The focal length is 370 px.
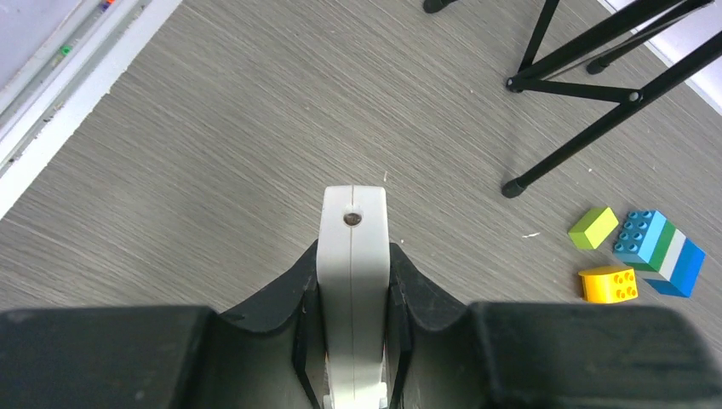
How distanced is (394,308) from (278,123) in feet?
0.951

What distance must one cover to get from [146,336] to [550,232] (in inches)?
18.19

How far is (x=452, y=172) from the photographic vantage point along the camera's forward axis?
39.6 cm

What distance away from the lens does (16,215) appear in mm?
281

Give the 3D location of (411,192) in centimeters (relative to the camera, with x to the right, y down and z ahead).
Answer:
(5.2, -1.3, 37.9)

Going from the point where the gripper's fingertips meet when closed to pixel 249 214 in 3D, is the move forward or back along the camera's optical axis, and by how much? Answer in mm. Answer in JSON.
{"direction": "forward", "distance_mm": 182}

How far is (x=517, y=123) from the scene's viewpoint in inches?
16.78

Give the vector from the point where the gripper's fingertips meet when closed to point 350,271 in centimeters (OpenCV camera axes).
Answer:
(0.0, -0.1, -5.1)

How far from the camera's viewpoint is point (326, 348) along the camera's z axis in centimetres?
11.4

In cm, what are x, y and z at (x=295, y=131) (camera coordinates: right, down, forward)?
(-6.2, -7.0, 35.0)

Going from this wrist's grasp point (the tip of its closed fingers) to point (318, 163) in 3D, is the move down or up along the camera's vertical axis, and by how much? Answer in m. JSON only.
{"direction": "up", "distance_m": 0.059}

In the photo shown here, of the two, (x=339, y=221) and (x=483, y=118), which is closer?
(x=339, y=221)

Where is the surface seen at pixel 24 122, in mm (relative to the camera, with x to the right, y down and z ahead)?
(-266, -66, 288)

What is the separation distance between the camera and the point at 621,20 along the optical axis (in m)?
0.295

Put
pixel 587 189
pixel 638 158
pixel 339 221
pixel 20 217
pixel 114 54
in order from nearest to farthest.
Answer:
1. pixel 339 221
2. pixel 20 217
3. pixel 114 54
4. pixel 587 189
5. pixel 638 158

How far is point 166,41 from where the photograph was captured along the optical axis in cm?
32.3

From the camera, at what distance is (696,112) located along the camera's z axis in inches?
20.51

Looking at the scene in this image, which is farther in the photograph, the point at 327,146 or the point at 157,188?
the point at 327,146

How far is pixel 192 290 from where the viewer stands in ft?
1.023

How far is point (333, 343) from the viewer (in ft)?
0.363

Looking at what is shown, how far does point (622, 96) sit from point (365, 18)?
0.813 feet

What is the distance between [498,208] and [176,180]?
0.326m

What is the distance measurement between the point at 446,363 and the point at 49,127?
0.368 meters

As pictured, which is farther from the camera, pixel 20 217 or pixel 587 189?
pixel 587 189

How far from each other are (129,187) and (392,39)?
0.289 m

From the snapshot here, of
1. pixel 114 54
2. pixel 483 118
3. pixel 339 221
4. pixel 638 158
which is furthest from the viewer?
pixel 638 158

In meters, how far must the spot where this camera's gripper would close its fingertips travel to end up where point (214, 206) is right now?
0.215
